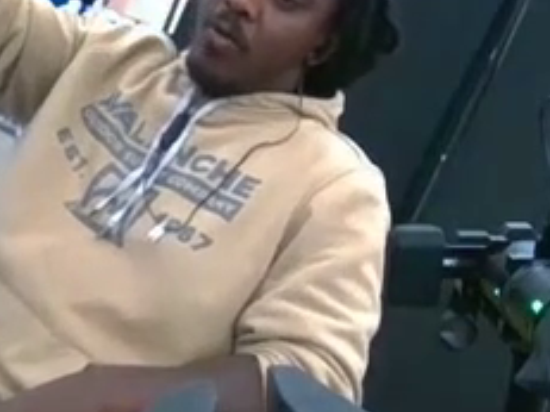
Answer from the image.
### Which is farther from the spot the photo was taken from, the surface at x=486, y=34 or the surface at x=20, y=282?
surface at x=486, y=34

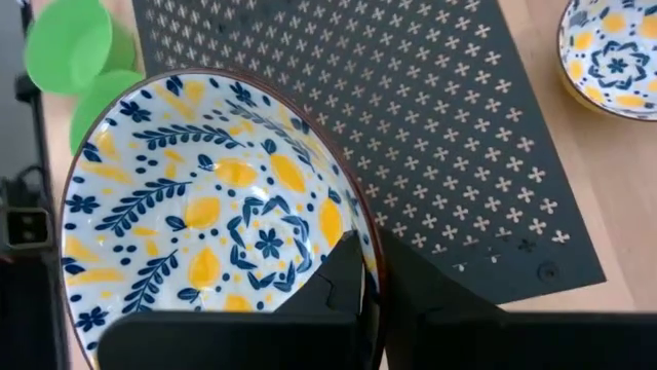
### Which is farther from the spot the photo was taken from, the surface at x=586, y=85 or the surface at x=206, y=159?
surface at x=586, y=85

